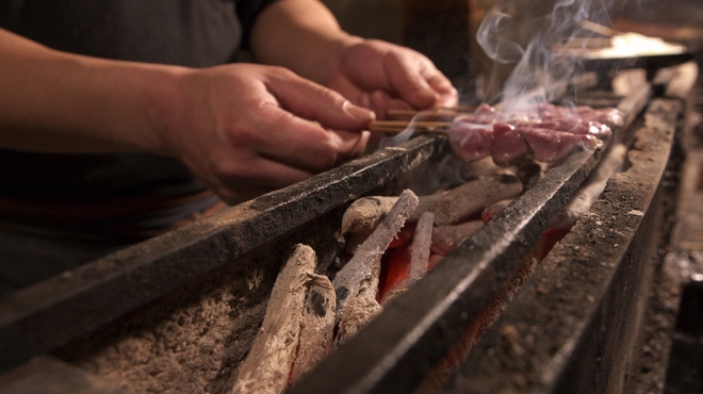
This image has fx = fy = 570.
less depth (the skewered meat seen at 533,132 vs the burning charcoal stick seen at 373,249) = the burning charcoal stick
width (the skewered meat seen at 533,132) = 3 cm
the skewered meat seen at 533,132 major axis length = 11 cm
